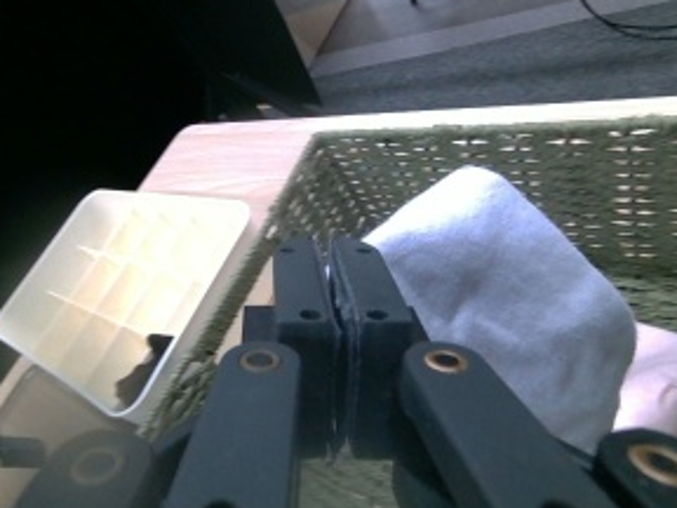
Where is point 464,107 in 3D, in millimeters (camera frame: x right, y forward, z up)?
(341, 1454, 407)

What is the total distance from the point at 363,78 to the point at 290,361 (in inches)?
71.28

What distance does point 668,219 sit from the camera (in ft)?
0.944

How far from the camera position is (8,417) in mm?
532

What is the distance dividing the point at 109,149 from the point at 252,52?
0.515 metres

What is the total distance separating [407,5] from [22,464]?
75.44 inches

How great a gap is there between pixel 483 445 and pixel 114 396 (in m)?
0.422

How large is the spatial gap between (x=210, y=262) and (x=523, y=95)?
1164mm

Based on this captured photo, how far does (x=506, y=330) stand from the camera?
144 mm

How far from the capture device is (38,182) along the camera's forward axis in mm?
1282

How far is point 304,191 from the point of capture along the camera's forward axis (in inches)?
14.01

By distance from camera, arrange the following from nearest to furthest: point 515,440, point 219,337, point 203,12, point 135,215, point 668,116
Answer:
point 515,440 → point 668,116 → point 219,337 → point 135,215 → point 203,12

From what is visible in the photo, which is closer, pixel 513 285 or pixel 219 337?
pixel 513 285

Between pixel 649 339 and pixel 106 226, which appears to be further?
pixel 106 226

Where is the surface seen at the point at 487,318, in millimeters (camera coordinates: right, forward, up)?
(40, 144, -17)

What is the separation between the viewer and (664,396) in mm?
270

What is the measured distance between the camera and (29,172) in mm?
1261

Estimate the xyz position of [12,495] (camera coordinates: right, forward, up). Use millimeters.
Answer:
(-315, 462, -235)

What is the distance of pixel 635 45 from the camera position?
129.6cm

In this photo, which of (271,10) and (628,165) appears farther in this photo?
(271,10)

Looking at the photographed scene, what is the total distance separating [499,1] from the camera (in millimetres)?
1640

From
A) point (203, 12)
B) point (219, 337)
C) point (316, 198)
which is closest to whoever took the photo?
point (219, 337)

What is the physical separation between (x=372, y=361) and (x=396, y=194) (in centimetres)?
30.6
